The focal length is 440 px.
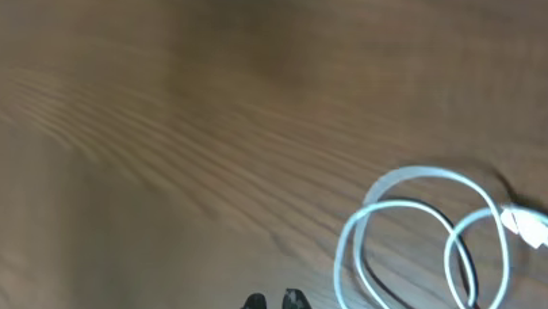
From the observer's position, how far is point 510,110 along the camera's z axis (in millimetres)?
274

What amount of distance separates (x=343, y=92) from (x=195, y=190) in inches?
6.65

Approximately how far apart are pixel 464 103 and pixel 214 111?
0.22 metres

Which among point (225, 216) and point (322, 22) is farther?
point (225, 216)

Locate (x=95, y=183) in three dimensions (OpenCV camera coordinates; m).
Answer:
(-0.208, 0.034, 0.504)

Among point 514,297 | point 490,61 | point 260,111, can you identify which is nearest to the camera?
point 514,297

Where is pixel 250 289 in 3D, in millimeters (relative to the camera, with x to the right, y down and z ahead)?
(-20, 115, 370)

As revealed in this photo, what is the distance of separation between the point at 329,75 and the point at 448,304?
0.18 metres

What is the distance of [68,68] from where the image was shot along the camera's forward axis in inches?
21.81

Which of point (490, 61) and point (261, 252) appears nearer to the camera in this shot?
point (490, 61)

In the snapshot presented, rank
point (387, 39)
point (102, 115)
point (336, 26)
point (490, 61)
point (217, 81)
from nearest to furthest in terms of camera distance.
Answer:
point (490, 61) < point (387, 39) < point (336, 26) < point (217, 81) < point (102, 115)

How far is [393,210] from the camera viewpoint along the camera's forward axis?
30.8cm

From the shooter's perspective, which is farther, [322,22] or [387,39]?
[322,22]

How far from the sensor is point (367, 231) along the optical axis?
0.32 meters

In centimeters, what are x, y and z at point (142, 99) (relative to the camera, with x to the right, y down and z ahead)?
(-14.0, -5.8, 46.9)

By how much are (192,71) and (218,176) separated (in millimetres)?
110

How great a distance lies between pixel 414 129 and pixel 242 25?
0.18m

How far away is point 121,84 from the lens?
491mm

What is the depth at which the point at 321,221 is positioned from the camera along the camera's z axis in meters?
0.34

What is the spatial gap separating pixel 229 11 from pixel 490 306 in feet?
1.04

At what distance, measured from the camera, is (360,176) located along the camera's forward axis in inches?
12.77

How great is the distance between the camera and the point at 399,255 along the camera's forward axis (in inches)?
11.93

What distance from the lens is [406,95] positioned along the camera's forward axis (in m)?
0.31
